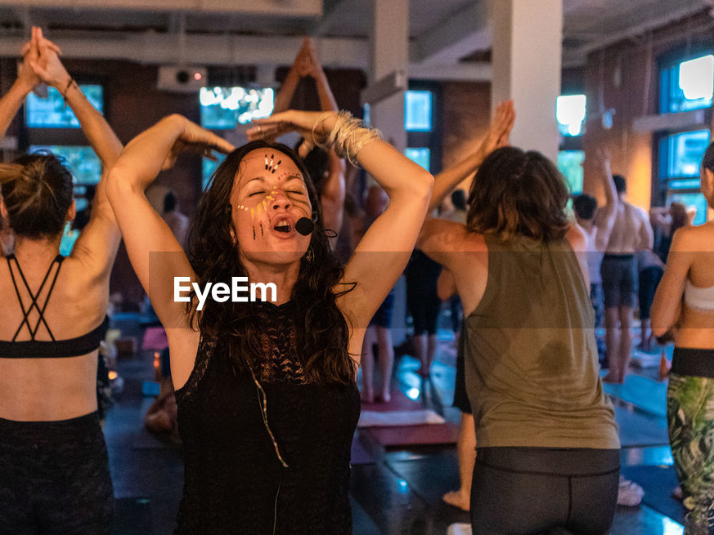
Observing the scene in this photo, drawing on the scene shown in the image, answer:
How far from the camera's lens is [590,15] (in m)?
7.91

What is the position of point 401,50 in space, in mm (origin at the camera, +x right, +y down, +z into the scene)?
(442, -2172, 7531)

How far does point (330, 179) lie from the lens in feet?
12.1

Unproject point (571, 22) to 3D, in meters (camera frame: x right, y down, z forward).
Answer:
(2.31, -2.65, 8.29)

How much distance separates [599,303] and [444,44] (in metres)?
4.39

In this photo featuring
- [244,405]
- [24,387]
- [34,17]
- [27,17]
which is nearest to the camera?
[244,405]

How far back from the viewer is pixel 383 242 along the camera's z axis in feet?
4.80

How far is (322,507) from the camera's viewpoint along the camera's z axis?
1.33 m

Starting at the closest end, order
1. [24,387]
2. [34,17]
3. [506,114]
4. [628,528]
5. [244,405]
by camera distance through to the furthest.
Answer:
[244,405], [24,387], [506,114], [628,528], [34,17]

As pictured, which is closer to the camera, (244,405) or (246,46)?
(244,405)

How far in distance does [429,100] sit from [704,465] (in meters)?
11.2

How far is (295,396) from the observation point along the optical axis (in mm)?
1313

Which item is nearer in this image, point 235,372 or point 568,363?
point 235,372

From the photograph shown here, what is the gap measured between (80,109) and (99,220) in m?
0.34

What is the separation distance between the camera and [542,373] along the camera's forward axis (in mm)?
1877

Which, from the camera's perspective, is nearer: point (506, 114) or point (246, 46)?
point (506, 114)

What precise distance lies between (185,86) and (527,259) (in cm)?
832

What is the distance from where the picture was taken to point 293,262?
56.2 inches

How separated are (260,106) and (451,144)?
12.8 feet

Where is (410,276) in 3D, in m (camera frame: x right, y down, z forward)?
(0.48, 0.08, 6.71)

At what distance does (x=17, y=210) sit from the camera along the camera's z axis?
183 cm

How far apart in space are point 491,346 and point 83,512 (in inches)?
44.1

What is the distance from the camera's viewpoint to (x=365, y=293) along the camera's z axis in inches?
59.1
